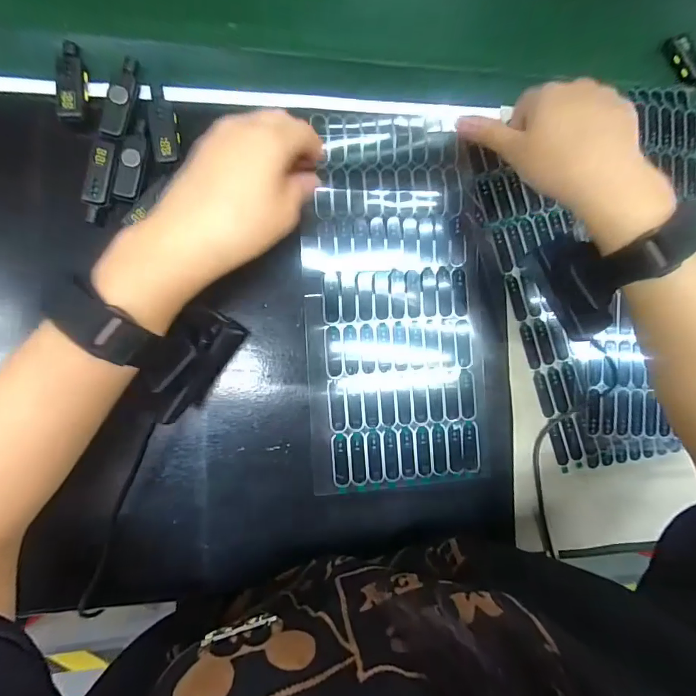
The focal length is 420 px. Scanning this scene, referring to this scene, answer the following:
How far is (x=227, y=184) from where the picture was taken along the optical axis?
202 mm

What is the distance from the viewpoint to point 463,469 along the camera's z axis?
1.094ft

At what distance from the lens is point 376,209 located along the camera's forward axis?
0.328m

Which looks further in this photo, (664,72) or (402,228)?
(664,72)

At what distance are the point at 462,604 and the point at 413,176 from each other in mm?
293

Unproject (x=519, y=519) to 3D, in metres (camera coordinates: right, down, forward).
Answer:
(0.139, 0.139, 0.339)

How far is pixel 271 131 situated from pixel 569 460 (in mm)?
329

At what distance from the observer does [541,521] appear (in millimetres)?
336

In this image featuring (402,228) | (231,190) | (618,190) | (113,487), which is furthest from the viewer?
(402,228)

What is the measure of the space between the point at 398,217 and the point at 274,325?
5.06 inches

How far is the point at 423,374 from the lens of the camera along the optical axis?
1.091 feet

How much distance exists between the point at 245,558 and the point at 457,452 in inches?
7.06

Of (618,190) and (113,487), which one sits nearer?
(618,190)

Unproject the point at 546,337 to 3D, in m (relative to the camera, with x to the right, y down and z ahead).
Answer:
(0.164, -0.009, 0.345)

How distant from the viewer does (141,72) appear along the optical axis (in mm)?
300

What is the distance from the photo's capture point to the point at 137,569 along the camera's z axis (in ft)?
0.947

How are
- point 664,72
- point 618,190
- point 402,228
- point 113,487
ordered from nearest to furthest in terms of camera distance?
point 618,190 < point 113,487 < point 402,228 < point 664,72

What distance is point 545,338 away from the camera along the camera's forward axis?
34.6 centimetres

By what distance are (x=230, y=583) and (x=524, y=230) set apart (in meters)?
0.355

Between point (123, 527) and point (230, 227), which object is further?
point (123, 527)

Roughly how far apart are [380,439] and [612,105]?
0.266 meters

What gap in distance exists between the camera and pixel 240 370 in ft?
1.019

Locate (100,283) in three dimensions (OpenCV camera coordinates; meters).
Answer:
(-0.119, -0.031, 0.200)
